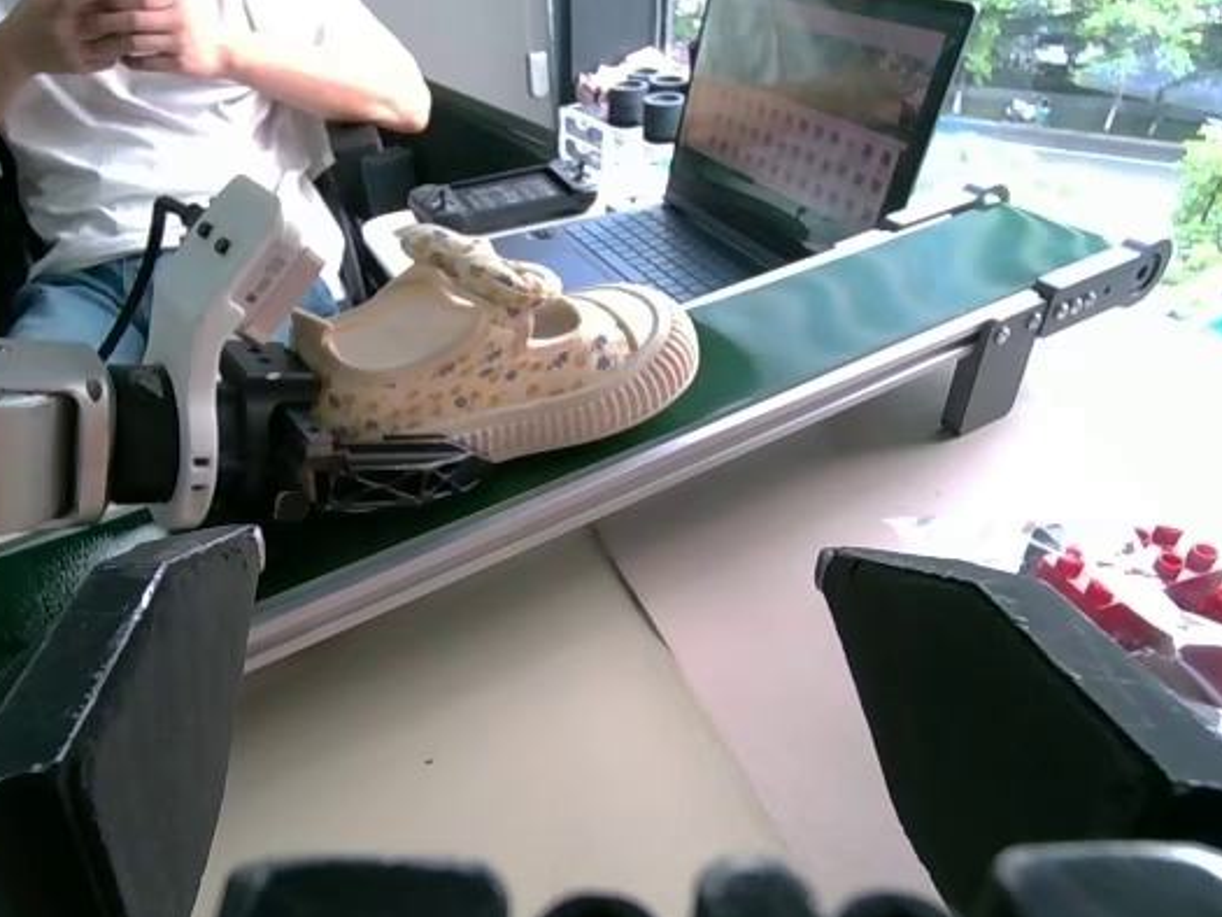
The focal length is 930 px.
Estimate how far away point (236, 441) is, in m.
0.314
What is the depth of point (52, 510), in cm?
28.2
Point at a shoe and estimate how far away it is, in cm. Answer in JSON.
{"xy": [471, 350], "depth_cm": 33.0}
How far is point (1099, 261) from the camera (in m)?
0.458
